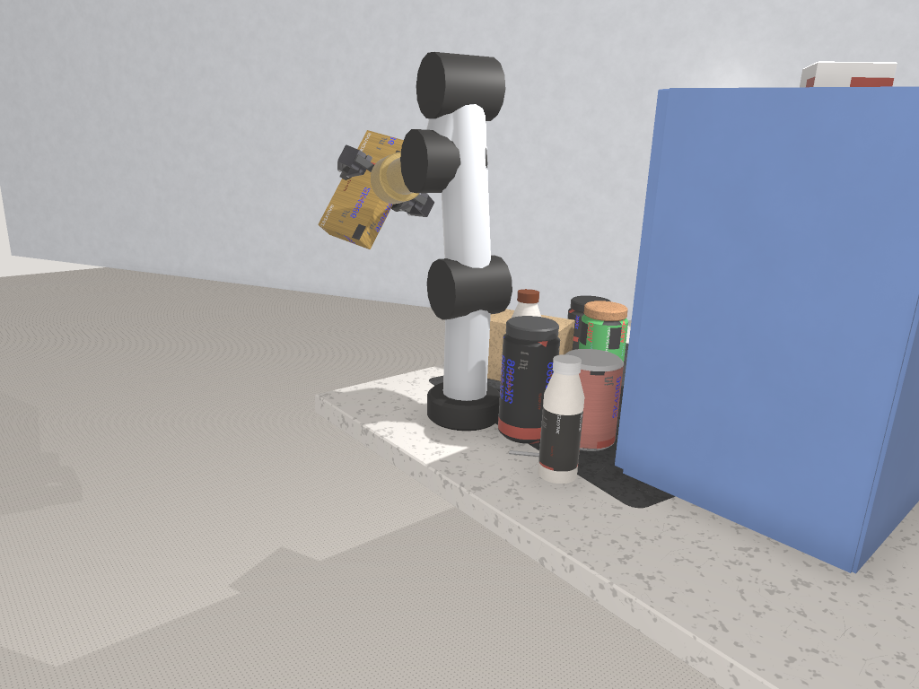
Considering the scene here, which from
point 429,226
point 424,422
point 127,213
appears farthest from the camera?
point 127,213

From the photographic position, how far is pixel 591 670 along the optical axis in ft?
4.467

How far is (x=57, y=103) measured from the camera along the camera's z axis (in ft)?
14.402

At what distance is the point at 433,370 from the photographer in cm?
110.4

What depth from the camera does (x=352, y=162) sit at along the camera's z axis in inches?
39.46

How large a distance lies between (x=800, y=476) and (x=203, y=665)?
1.172 metres

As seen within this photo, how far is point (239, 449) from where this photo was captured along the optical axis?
2.197 meters

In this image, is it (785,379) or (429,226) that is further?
(429,226)

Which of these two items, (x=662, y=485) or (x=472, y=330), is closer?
(x=662, y=485)

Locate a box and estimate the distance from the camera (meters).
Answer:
[358, 198], 1.101 meters

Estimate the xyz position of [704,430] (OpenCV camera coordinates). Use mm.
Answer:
(251, 88, 713)

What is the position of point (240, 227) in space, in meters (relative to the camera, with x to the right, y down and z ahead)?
(-1.325, -0.707, 4.207)

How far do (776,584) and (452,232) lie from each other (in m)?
0.508

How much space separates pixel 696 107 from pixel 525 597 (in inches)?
47.48

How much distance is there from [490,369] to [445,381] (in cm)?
17.6

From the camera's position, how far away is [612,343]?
3.279 feet

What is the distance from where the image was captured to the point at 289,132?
3.926m

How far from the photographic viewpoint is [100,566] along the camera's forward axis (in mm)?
1614
